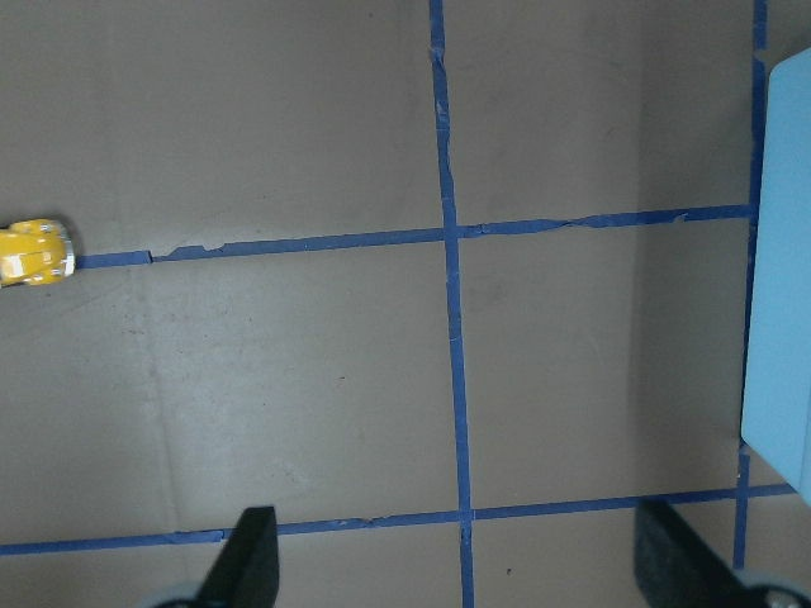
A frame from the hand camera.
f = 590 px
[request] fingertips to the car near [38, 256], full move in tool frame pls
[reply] left by 283 millimeters, up by 62 millimeters, forward by 277 millimeters
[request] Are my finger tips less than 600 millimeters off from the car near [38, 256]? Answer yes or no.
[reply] yes
